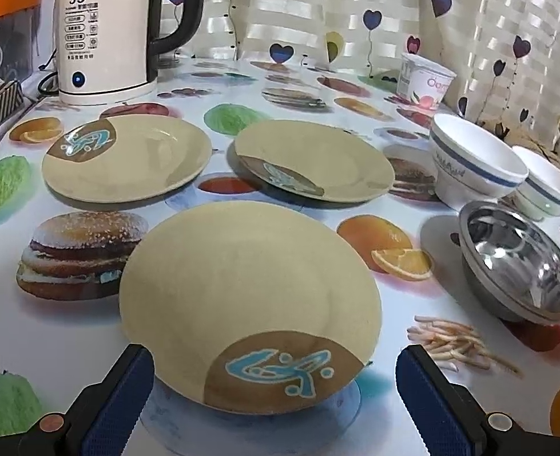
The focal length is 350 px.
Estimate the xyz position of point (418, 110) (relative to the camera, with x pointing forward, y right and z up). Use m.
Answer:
(0.585, 0.252, 0.218)

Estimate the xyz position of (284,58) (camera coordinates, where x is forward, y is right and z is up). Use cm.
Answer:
(64.1, 1.1, 33.6)

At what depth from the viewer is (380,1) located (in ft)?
1.913

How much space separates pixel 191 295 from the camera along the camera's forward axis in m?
0.188

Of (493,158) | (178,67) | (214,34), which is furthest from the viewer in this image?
(214,34)

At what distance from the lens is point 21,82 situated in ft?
1.498

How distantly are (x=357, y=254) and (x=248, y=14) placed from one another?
53.8 centimetres

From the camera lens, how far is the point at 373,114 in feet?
1.646

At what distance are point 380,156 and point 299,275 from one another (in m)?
0.184

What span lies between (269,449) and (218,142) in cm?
28.2

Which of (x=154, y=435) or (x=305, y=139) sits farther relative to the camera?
(x=305, y=139)

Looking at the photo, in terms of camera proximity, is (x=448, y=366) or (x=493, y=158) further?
(x=493, y=158)

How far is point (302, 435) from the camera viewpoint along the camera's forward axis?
0.475ft

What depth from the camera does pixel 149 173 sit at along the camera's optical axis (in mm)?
270

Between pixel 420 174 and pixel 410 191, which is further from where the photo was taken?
pixel 420 174

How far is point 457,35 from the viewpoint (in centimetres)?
57.2

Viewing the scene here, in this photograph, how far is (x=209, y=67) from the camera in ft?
1.835

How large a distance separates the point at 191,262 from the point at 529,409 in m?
0.240

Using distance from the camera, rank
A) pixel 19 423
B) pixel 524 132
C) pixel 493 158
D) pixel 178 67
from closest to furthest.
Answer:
pixel 19 423 < pixel 493 158 < pixel 178 67 < pixel 524 132

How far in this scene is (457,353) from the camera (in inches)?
7.64

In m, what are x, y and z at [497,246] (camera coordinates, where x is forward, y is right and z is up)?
(0.262, 0.188, -0.013)

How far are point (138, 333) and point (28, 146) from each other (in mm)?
271

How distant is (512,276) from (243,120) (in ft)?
1.063
